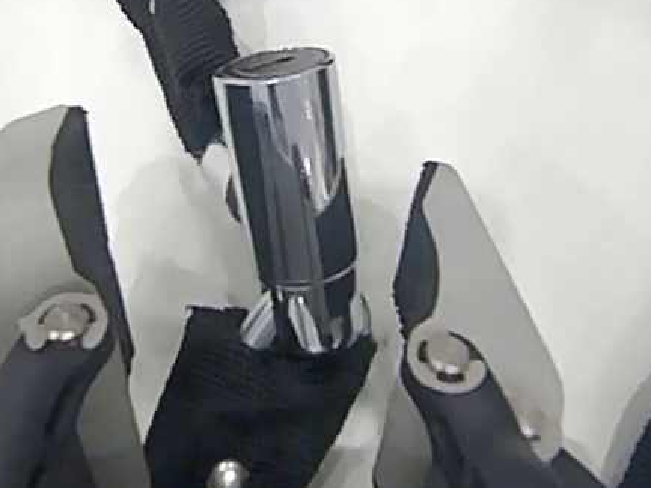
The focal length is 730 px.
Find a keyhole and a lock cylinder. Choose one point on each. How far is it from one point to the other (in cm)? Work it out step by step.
Keyhole: at (279, 62), depth ≈ 11.1 cm
Lock cylinder: at (296, 190), depth ≈ 10.8 cm
Gap across the image ≈ 2.0 cm
Depth gap = 11.1 - 10.8 = 0.3 cm
Total distance = √(gap across the image² + depth gap²) = √(2.0² + 0.3²) = 2.0 cm
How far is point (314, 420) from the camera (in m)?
0.120
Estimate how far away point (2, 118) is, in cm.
15.9
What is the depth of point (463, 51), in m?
0.149
